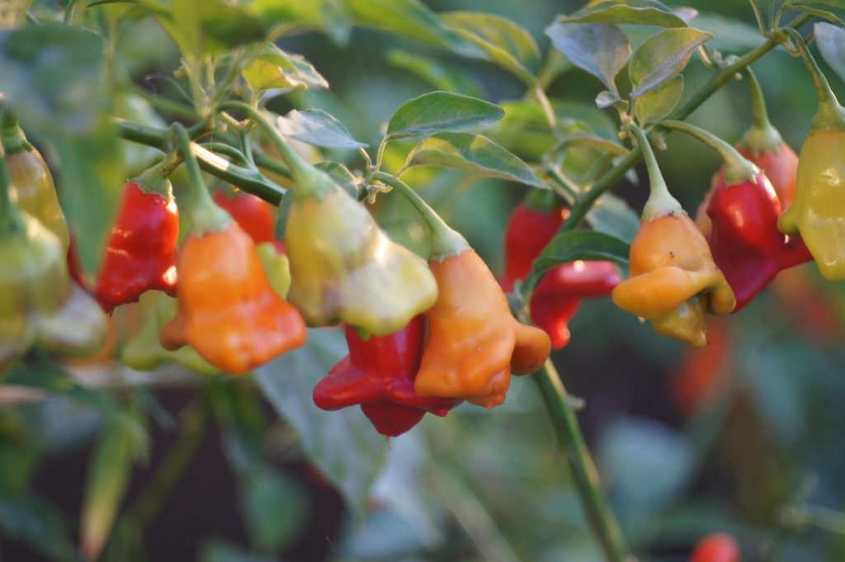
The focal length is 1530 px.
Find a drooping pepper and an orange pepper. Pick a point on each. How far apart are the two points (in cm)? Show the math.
Drooping pepper: at (225, 290), depth: about 44.9 cm
Orange pepper: at (474, 336), depth: about 48.4 cm
Difference across the image: about 7.6 cm
Depth difference = 48.4 - 44.9 = 3.5 cm
Total distance = sqrt(difference across the image^2 + depth difference^2) = sqrt(7.6^2 + 3.5^2) = 8.4 cm
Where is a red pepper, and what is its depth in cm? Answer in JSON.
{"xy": [383, 380], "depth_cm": 50.1}
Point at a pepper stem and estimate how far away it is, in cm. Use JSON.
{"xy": [199, 190], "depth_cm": 45.5}
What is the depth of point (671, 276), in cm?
48.6
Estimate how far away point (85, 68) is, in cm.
40.2
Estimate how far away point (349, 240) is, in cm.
45.7
